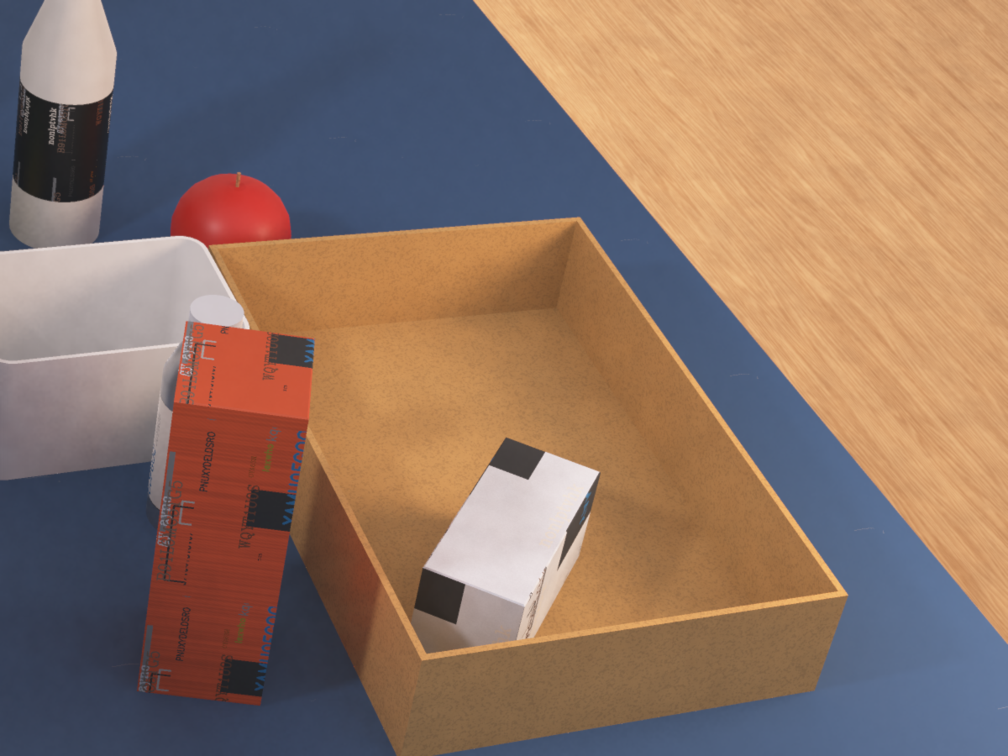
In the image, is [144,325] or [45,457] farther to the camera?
[144,325]

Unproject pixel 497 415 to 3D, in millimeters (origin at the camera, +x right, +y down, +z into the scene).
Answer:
(-4, 24, 1576)

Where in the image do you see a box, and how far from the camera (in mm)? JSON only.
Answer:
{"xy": [225, 511], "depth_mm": 1251}

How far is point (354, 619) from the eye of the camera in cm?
136.4

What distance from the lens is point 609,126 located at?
10.338 ft

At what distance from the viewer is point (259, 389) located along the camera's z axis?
4.027 ft

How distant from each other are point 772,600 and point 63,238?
0.535 metres

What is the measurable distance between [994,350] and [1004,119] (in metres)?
0.575

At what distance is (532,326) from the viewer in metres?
1.662

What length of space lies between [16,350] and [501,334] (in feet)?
1.069

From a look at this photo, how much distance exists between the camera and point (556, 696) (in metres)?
1.337

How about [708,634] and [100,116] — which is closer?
[708,634]

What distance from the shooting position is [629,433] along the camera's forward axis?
1.586m

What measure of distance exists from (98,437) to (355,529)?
19.5cm

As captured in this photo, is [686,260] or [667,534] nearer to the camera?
[667,534]

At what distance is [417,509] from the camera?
4.876 feet

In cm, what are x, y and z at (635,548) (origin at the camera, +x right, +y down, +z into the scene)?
(8.0, 10.4, 149.4)

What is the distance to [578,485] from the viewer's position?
1424 mm
